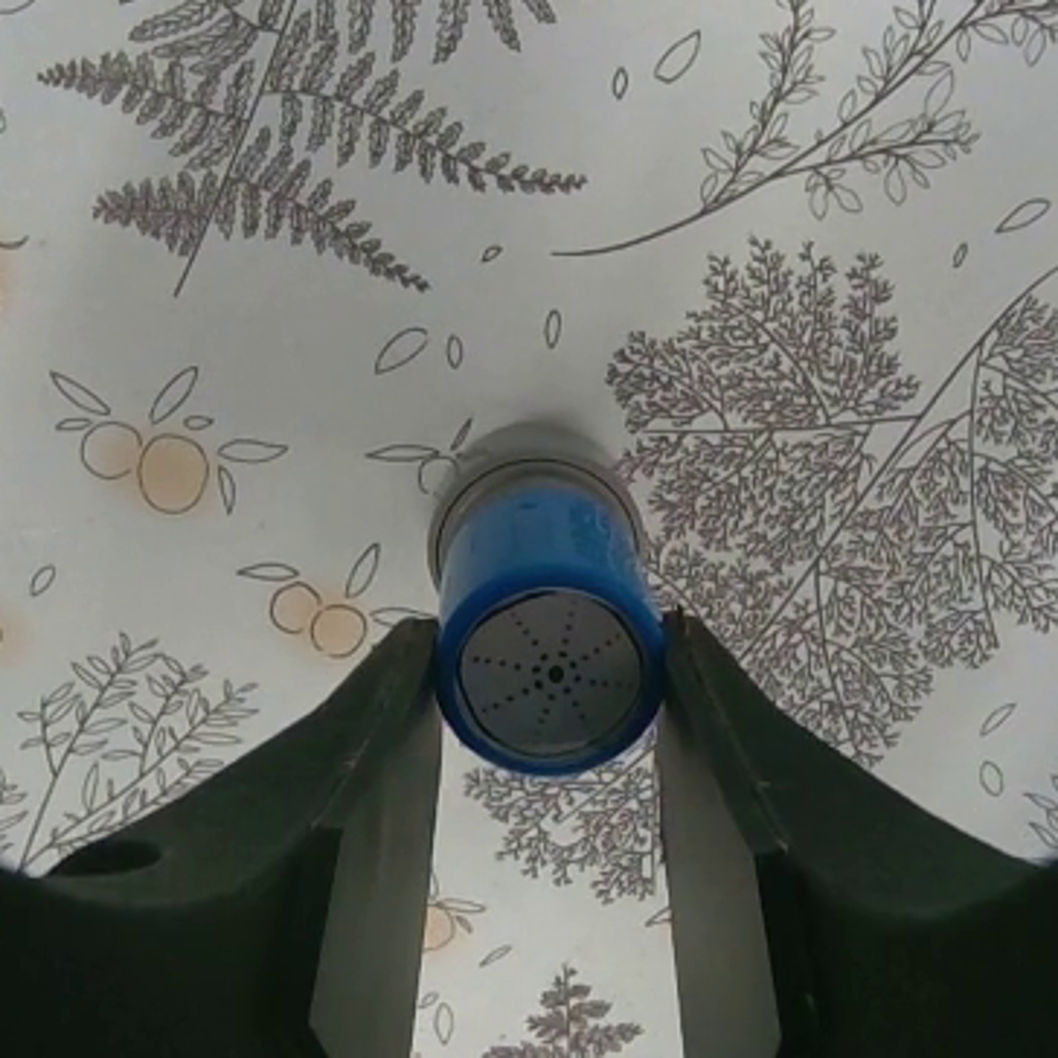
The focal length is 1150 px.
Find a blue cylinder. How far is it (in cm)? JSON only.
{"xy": [550, 635], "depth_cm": 13.0}
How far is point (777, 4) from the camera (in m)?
0.17
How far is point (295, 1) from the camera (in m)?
0.16
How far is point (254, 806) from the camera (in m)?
0.09
